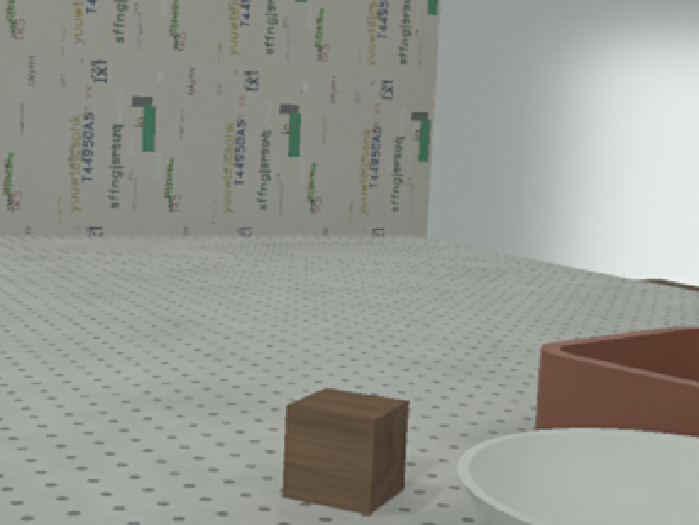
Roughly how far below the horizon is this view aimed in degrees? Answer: About 7°
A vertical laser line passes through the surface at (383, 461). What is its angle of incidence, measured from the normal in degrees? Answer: About 90°
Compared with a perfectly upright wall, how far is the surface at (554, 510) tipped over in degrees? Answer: About 55°
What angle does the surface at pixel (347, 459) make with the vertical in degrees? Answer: About 0°
